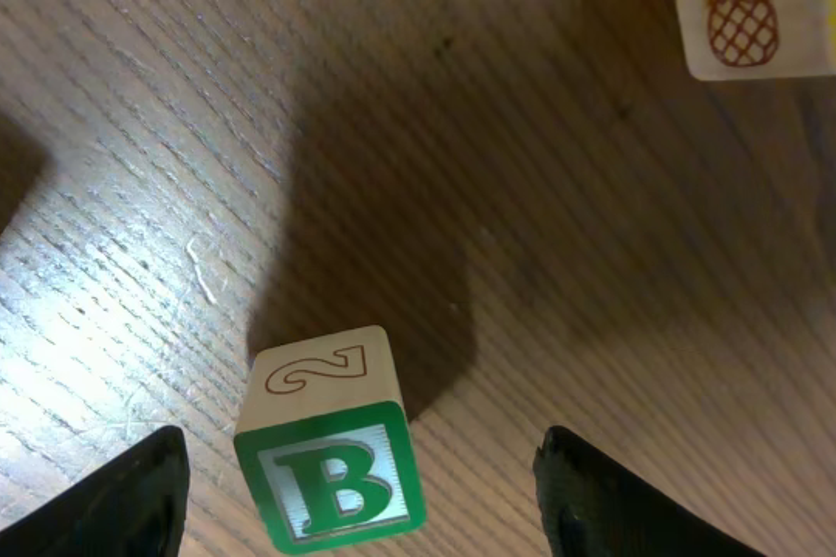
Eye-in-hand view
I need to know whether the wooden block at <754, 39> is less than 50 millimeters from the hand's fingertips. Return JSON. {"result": false}
